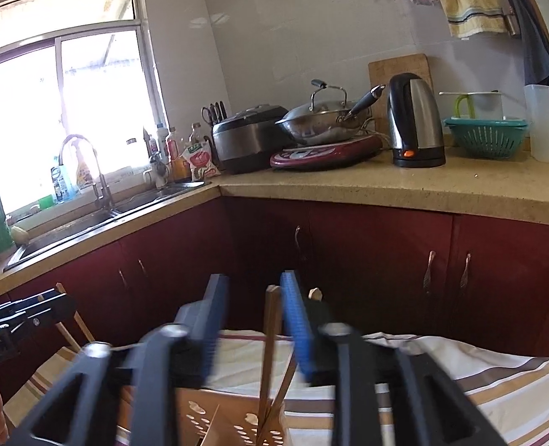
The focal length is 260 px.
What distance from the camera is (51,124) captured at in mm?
863

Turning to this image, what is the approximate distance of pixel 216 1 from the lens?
3.874 feet

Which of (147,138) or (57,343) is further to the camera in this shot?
(147,138)

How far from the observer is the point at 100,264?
1.940 ft

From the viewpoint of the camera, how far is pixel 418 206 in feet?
1.35

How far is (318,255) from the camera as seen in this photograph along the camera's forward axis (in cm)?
65.2

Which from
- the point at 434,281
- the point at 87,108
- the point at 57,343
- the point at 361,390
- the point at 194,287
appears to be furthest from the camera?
the point at 87,108

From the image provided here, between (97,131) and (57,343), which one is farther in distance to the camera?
(97,131)

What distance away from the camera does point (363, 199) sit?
1.614 feet

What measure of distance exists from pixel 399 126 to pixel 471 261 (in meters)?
0.33

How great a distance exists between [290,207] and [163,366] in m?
0.61

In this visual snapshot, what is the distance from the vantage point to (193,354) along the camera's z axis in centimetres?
6.9

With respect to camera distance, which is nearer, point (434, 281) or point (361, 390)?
point (361, 390)

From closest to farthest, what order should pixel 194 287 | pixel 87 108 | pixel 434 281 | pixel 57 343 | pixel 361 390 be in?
pixel 361 390 < pixel 434 281 < pixel 57 343 < pixel 194 287 < pixel 87 108

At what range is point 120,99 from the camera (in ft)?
3.68

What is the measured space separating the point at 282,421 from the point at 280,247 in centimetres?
60.4

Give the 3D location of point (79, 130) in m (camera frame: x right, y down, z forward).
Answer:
(-0.994, -0.478, 0.982)

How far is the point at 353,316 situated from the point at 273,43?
127.6cm

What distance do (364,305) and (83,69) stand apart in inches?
65.74

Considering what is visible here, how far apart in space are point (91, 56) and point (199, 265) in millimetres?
1325

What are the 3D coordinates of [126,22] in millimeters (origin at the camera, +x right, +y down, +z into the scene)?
(-860, -1213, 996)

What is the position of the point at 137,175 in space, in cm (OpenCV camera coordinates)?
(-70.4, -24.4, 117.8)

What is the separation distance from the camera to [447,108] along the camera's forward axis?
23.62 inches
